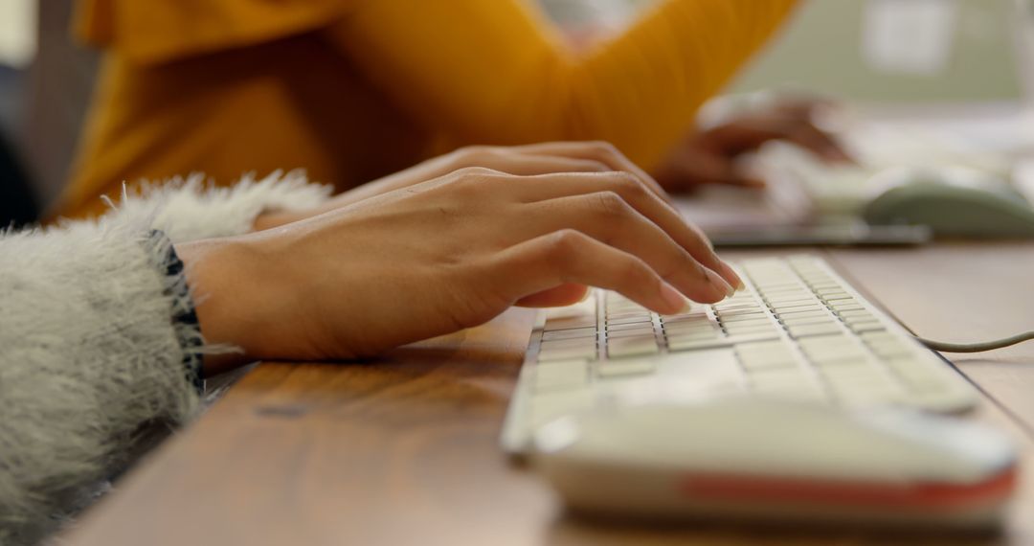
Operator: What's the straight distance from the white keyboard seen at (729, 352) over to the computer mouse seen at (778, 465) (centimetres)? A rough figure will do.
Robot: 9
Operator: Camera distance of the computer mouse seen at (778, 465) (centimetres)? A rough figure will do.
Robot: 32
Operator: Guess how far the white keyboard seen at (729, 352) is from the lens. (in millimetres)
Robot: 411
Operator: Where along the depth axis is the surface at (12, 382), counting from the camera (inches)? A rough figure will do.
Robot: 16
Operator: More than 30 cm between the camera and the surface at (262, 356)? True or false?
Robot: True.
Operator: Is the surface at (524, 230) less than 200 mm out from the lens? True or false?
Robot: False.
